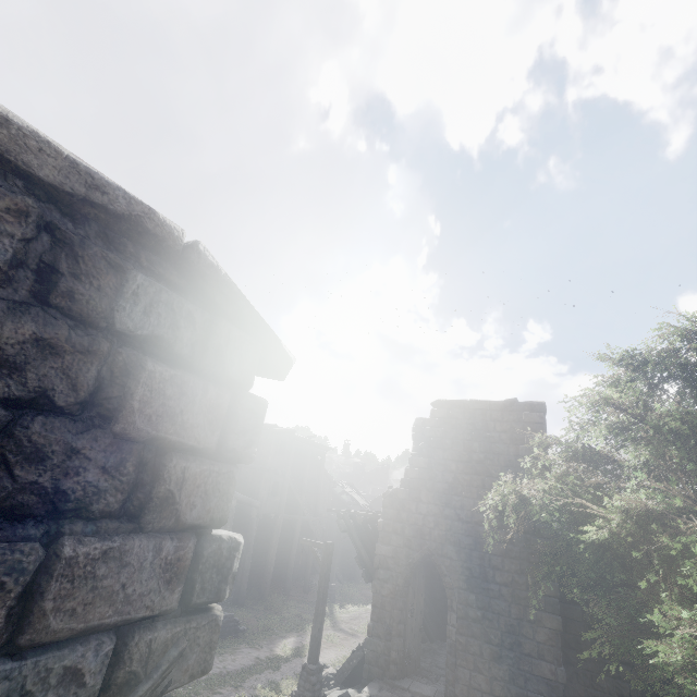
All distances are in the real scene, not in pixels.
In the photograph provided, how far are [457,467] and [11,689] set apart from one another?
13.7 meters

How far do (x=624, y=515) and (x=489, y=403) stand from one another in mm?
8509

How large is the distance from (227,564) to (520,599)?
1279 centimetres

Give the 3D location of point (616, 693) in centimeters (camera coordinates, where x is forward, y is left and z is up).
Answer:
(1027, -791, -1015)

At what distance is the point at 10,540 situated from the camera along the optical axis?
4.50ft

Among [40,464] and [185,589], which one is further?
[185,589]

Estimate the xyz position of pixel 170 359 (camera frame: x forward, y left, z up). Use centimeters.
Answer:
(200, 102, -7)

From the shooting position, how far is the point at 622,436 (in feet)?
23.5

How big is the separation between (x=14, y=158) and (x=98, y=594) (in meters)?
1.91

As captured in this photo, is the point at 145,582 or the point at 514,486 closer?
the point at 145,582

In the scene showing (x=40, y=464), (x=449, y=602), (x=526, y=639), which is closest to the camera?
(x=40, y=464)

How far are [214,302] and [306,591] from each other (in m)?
30.0

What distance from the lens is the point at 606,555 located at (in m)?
6.14

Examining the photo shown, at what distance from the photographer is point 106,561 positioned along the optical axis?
1.61 m

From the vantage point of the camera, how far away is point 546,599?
10828 millimetres

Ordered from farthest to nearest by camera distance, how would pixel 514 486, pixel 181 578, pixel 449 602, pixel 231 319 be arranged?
pixel 449 602 > pixel 514 486 > pixel 231 319 > pixel 181 578

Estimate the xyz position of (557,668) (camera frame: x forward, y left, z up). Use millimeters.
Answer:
(10164, -6083, -9322)

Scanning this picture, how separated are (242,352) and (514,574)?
13207 millimetres

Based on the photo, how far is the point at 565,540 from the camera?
7559 millimetres

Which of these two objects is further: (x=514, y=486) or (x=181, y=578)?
(x=514, y=486)

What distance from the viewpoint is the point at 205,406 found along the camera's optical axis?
2.13 m

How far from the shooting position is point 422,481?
1374 centimetres

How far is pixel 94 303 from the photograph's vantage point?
168cm
